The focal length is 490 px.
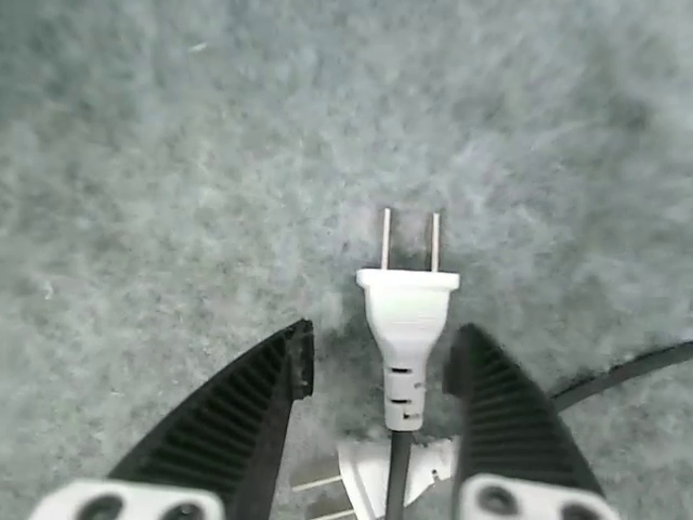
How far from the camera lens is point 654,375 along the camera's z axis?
0.142 metres

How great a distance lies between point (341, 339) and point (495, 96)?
7.3cm

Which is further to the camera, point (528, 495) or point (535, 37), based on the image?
point (535, 37)

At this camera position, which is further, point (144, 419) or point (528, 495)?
point (144, 419)

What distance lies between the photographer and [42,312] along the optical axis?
4.96 inches

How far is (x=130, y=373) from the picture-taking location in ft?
0.432

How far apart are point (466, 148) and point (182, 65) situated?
70mm

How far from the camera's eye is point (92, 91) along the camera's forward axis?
0.371 ft

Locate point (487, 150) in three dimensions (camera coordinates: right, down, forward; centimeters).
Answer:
(3.3, -2.7, 12.2)

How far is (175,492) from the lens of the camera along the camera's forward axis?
0.073 metres

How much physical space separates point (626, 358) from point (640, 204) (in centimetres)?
4.4

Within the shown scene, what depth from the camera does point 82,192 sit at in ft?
0.390

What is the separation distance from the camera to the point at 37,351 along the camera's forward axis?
0.129 m

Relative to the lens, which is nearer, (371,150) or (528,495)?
(528,495)

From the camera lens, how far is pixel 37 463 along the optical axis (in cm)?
13.7

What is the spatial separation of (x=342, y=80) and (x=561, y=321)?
8.6cm

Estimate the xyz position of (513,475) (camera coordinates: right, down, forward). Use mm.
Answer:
(26, 35, 81)

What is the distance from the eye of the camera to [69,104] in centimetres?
11.3

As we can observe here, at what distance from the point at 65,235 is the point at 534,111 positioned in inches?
4.69

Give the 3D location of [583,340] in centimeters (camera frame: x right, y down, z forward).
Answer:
(6.3, 2.2, 13.7)

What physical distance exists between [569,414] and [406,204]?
0.079 m
